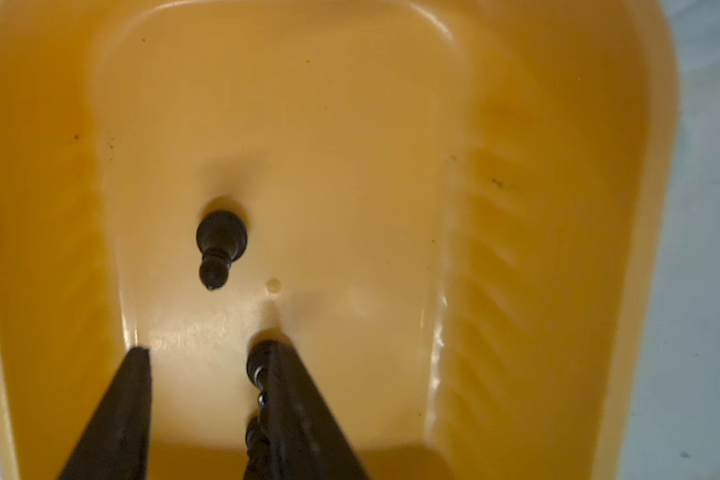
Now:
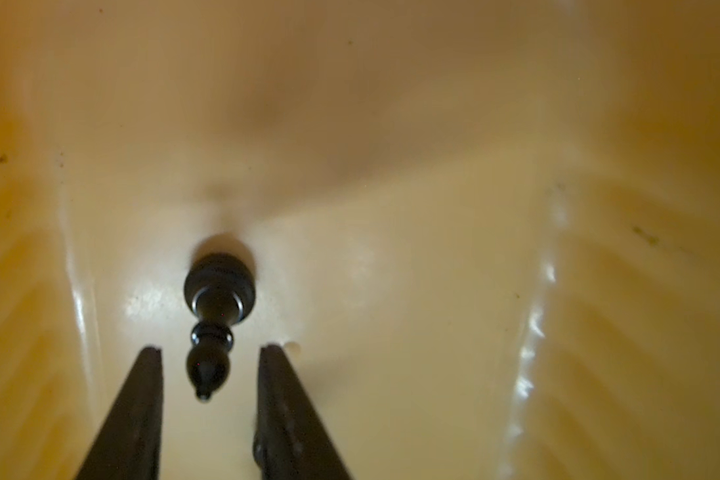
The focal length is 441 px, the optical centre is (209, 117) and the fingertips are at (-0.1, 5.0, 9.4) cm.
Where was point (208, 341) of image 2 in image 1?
[215, 258]
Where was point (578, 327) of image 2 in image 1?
[471, 258]
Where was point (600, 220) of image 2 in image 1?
[475, 177]
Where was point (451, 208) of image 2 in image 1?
[381, 175]
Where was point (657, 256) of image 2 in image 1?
[505, 195]
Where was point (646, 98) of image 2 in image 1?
[492, 93]
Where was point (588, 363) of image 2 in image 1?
[480, 284]
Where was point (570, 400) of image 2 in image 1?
[473, 316]
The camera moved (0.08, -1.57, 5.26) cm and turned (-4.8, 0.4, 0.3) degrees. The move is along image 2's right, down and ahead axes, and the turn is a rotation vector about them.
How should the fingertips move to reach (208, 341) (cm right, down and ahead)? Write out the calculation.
Match in image 1: (215, 258)
Lens distortion: small
With the camera's turn undone = (215, 258) rotated by (4.8, -0.4, -0.3) degrees = (212, 218)
Parallax in y = 218 − 341 = -123 px
Pixels from centre = 218 − 117 = 101 px
Depth = (focal length × move down − pixels from centre × move ahead) / parallax = (441 × (-1.57) − 101 × 5.26) / (-123) = (-692.37 − 531.26) / (-123) = -1223.63 / (-123) = 9.9 cm
Right of the camera ≈ 0.0 cm
Down from the camera ≈ 4.7 cm
From the fingertips = (right, down, depth) − fingertips = (0.0, 4.7, 9.9) − (-0.1, 5.0, 9.4) = (0.1, -0.3, 0.5) cm
Between the fingers? maybe
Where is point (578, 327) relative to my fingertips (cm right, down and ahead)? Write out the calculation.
Match in image 1: (471, 258)
Lens distortion: small
With the camera's turn undone = (471, 258) rotated by (4.8, -0.4, -0.3) degrees = (462, 216)
Parallax in x = 462 − 578 = -116 px
Pixels from centre = 462 − 209 = 253 px
Depth = (focal length × move right − pixels from centre × move ahead) / parallax = (441 × 0.08 − 253 × 5.26) / (-116) = (35.28 − 1330.78) / (-116) = -1295.5 / (-116) = 11.2 cm
Right of the camera ≈ 9.4 cm
Down from the camera ≈ 4.9 cm
From the fingertips = (right, down, depth) − fingertips = (9.4, 4.9, 11.2) − (-0.1, 5.0, 9.4) = (9.5, -0.1, 1.8) cm
Between the fingers? no
